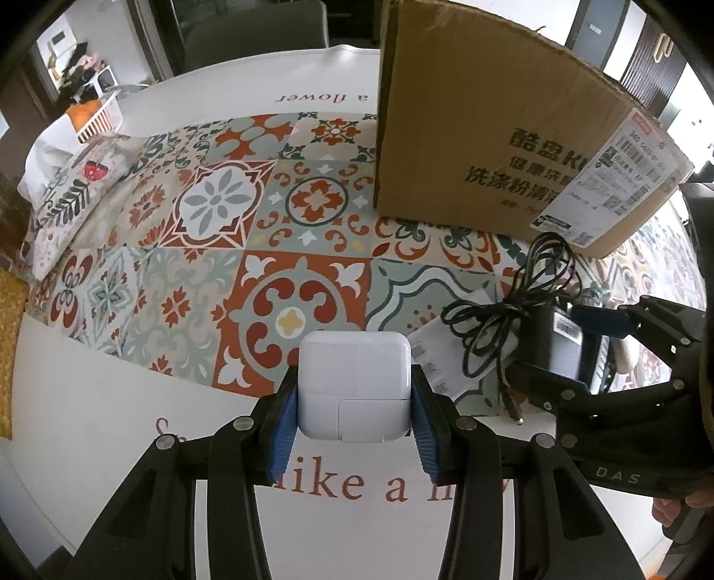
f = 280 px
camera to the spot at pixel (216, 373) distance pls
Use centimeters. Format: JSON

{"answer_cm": 15.8}

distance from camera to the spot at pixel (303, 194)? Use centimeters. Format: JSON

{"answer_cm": 20.8}

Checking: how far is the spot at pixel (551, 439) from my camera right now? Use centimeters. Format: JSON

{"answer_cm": 6.1}

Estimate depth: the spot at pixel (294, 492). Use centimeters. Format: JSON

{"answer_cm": 13.3}

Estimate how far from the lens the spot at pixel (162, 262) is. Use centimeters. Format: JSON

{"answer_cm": 18.7}

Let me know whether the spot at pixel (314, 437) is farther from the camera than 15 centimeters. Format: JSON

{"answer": false}

